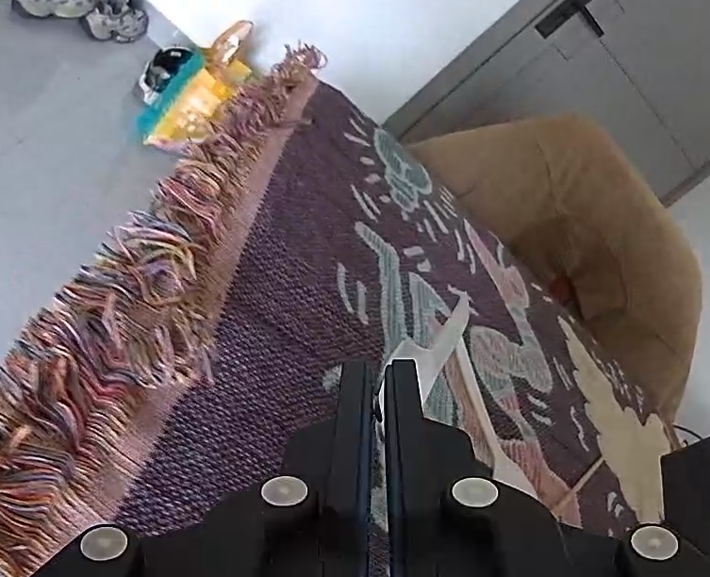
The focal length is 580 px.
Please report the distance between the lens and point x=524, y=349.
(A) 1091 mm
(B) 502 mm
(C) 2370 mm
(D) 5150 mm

(B)

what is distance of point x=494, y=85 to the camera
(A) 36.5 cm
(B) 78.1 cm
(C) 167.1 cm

(C)

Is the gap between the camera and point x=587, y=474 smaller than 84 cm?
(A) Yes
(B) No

(A)

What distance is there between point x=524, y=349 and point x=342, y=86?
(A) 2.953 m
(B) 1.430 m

(B)

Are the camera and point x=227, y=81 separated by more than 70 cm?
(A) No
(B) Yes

(B)

